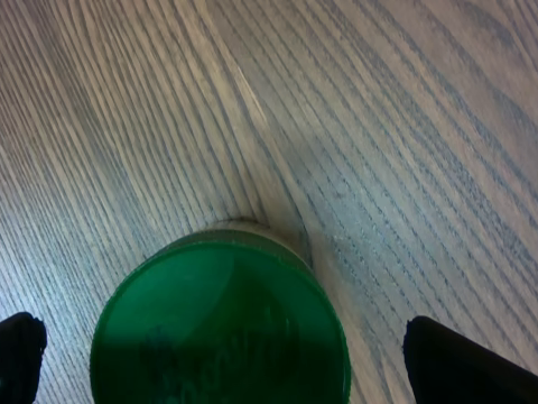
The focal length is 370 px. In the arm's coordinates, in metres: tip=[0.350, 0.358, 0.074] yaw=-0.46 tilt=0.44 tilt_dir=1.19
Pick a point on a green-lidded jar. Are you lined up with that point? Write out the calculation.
Green-lidded jar: pixel (218, 320)
Where the gripper would land: (230, 334)
Gap right in the image ≈ -0.003 m
Gap up in the image ≈ 0.006 m
Image right, in the arm's axes = (cos(yaw), sin(yaw)) = (cos(-0.46), sin(-0.46)) = (0.896, -0.444)
Image up, in the arm's axes = (-sin(yaw), cos(yaw)) = (0.444, 0.896)
Move = gap right × image right + gap up × image up = -0.003 × (0.896, -0.444) + 0.006 × (0.444, 0.896) = (0.000, 0.007) m
Target = tip + move = (0.350, 0.358) + (0.000, 0.007) = (0.350, 0.365) m
Distance to move = √(0.000² + 0.007²) = 0.007 m
Lined up (within 0.02 m)? 0.007 < 0.02, so yes
